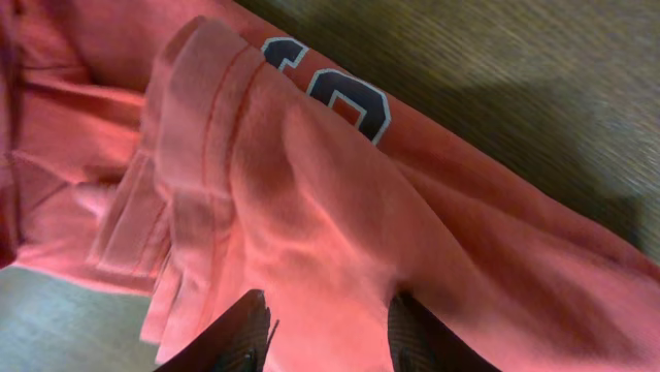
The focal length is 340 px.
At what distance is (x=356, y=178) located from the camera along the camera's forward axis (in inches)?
3.61

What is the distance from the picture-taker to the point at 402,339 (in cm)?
8.3

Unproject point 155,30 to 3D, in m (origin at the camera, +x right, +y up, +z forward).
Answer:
(-0.059, 0.053, 0.113)

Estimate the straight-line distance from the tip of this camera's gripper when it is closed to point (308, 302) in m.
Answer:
0.020

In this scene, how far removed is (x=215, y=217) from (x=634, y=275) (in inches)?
5.31

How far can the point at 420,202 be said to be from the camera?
9.5 centimetres

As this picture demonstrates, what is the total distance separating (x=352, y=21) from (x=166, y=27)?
6.4 cm

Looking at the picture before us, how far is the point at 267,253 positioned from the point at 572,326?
3.83 inches

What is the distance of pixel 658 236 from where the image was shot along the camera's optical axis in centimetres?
12.2

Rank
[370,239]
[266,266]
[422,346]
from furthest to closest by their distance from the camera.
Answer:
1. [266,266]
2. [370,239]
3. [422,346]

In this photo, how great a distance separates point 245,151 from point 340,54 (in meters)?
0.055

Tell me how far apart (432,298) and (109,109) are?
0.399 feet

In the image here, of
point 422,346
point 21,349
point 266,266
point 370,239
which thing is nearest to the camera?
point 422,346

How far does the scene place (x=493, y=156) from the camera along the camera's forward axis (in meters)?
0.123

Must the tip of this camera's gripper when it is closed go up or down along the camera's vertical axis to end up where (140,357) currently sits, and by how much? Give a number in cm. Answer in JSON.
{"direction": "down", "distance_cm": 6.7}

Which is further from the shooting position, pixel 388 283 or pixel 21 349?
pixel 21 349

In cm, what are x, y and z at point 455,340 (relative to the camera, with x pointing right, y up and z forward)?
(2.5, -3.0, 6.4)

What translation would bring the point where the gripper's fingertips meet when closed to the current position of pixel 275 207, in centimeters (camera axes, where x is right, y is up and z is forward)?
(-1.5, 2.9, 0.3)

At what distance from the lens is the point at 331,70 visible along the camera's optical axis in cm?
10.9

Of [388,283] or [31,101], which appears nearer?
[388,283]

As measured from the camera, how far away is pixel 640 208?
0.120 m

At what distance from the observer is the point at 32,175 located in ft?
0.443

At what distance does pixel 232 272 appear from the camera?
119 mm

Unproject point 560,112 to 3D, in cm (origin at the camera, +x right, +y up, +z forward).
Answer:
(8.1, 2.5, 11.5)

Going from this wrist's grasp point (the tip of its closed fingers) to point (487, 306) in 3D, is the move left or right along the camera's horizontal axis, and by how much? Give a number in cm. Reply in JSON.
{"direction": "right", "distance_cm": 4.6}

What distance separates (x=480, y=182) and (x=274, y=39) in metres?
0.083

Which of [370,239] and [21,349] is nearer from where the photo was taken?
[370,239]
